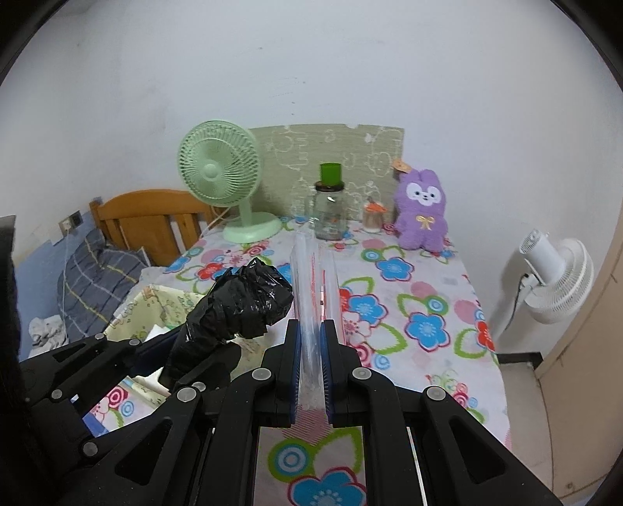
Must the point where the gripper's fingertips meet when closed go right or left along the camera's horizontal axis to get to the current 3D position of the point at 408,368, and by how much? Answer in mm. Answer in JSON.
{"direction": "right", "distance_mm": 139}

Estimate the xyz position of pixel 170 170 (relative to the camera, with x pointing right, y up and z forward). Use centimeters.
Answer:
(-52.7, 36.6, 74.7)

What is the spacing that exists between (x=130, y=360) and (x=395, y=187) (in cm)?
68.8

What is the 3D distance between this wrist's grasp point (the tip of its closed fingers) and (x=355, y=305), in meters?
0.295

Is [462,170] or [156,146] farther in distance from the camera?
[156,146]

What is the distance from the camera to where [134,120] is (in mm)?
642

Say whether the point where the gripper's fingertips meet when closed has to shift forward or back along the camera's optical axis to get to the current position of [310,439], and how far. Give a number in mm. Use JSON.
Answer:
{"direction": "forward", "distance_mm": 97}

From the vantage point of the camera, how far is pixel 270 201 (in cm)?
74.4

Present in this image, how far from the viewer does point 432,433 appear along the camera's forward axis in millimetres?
52

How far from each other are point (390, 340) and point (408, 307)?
0.284 feet

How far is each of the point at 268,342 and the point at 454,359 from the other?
0.948 ft

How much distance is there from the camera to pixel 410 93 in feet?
1.522

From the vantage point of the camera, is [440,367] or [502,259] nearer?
[440,367]

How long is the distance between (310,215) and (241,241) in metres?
0.238

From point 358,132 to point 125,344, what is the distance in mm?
660

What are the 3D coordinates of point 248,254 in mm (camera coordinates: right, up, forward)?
(-149, 29, 574)

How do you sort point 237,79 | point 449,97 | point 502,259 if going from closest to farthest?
point 449,97, point 237,79, point 502,259

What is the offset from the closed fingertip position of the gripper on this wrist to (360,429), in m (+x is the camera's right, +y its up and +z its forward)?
(0.060, -0.156, 0.103)

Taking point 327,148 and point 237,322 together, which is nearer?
point 237,322

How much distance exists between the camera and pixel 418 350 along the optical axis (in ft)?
1.050

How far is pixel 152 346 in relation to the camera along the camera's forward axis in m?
0.111

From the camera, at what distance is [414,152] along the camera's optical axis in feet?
1.823

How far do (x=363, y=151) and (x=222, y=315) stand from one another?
0.612 metres

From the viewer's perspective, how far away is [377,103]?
0.505 metres

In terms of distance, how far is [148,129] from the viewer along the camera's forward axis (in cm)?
66.0

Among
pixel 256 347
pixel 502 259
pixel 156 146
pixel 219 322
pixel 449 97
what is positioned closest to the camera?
pixel 219 322

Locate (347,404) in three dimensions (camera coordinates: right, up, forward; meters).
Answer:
(0.013, -0.045, 0.069)
